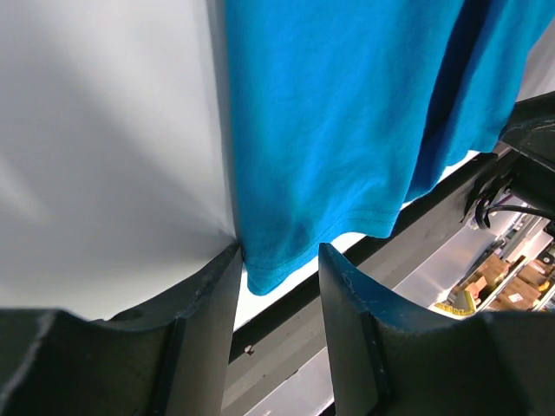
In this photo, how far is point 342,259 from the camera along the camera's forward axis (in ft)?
0.389

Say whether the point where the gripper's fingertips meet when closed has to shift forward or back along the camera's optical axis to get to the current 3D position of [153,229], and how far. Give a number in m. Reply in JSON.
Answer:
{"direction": "back", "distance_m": 0.040}

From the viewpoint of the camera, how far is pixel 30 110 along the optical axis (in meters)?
0.069

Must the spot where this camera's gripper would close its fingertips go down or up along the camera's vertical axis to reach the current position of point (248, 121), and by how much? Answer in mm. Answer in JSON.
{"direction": "up", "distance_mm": 43}

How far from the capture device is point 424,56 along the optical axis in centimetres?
12.8

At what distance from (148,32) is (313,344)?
296mm

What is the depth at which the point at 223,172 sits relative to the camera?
0.114 meters

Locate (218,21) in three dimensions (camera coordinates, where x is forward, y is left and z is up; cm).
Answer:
(8.3, 1.5, 4.6)

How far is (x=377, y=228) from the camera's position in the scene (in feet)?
0.595

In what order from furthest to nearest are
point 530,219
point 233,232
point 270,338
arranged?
point 530,219 → point 270,338 → point 233,232

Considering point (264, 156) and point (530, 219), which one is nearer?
point (264, 156)

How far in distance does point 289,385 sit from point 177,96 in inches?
13.11

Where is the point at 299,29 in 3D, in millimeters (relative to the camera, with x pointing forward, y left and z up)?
(95, -6, 50)

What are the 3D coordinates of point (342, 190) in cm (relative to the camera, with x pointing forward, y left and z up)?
(15.4, -2.9, 0.7)

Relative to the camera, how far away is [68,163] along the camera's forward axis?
3.16 inches

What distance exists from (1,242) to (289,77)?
8.8 centimetres

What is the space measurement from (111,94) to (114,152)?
0.016m

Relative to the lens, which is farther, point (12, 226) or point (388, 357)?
point (12, 226)

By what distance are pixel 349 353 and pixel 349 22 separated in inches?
3.79

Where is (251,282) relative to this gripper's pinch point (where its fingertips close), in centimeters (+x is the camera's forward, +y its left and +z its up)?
(0.6, 1.1, -1.8)

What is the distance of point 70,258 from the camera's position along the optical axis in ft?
0.316

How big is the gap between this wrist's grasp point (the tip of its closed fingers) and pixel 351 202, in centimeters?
4.5

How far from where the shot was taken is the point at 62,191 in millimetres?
83

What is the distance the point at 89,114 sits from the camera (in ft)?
0.252

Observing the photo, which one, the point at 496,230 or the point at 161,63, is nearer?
the point at 161,63

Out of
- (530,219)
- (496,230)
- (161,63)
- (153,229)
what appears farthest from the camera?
(530,219)

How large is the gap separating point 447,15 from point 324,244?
0.096 metres
